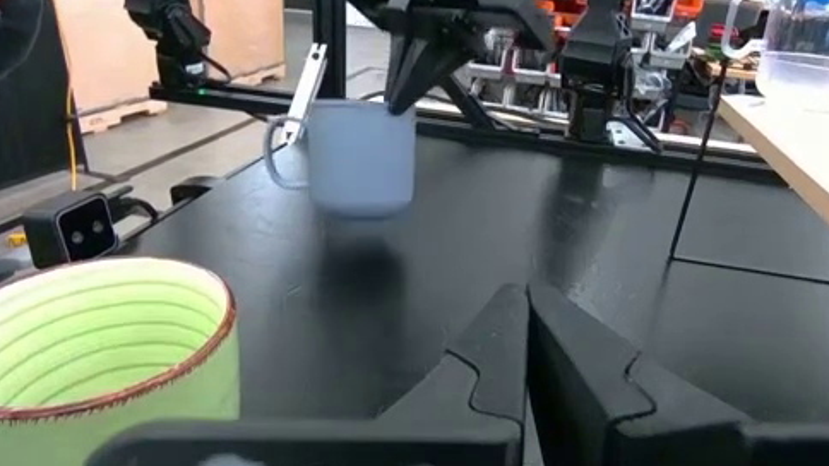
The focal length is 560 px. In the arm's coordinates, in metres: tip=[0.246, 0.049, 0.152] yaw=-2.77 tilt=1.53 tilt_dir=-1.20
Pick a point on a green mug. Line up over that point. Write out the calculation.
Green mug: at (91, 352)
Spot straight below the gripper: below the picture
Gap right in the picture: about -0.151 m
Gap up in the picture: about 0.080 m
Picture right, in the arm's axes = (cos(yaw), sin(yaw)) = (cos(-2.77), sin(-2.77)) = (-0.932, -0.363)
Picture up, in the arm's axes = (-sin(yaw), cos(yaw)) = (0.363, -0.932)
Move = gap right * picture right + gap up * picture up = -0.151 * (-0.932, -0.363) + 0.080 * (0.363, -0.932) = (0.170, -0.020) m
Target = tip + move = (0.246, 0.049) + (0.170, -0.020) = (0.416, 0.029) m
Length of the move = sqrt(0.170^2 + (-0.020)^2) = 0.171 m
Lined up before moving (within 0.02 m)? 0.171 >= 0.02, so no
